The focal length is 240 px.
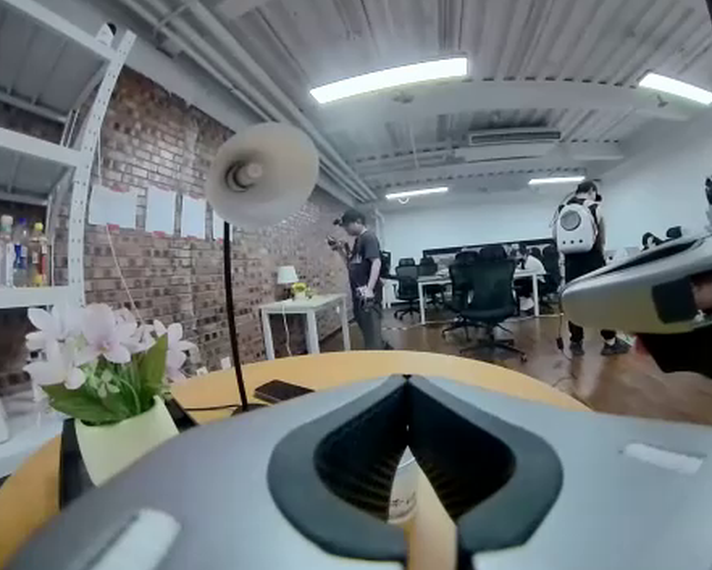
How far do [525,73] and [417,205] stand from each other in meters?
3.193

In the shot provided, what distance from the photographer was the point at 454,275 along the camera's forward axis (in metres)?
2.652

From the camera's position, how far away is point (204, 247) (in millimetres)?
1691

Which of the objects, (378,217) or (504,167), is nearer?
(504,167)

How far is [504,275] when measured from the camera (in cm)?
224.6

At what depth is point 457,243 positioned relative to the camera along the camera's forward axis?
4.471 meters

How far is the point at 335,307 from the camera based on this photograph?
3903 mm

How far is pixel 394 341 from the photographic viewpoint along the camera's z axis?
3.244m

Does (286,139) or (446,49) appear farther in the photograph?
(446,49)

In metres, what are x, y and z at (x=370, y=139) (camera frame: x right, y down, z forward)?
(0.153, -2.082, 3.119)

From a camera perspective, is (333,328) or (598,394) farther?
(333,328)

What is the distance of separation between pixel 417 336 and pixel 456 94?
3052mm

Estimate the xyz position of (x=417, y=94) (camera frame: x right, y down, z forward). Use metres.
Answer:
(0.572, -1.974, 2.003)

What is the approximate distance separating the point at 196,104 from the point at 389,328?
3.660 m

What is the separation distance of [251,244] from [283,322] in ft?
2.781

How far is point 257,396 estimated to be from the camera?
54.1cm

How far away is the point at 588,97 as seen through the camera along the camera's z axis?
139.8cm

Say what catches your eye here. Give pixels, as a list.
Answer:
- cup [401,481]
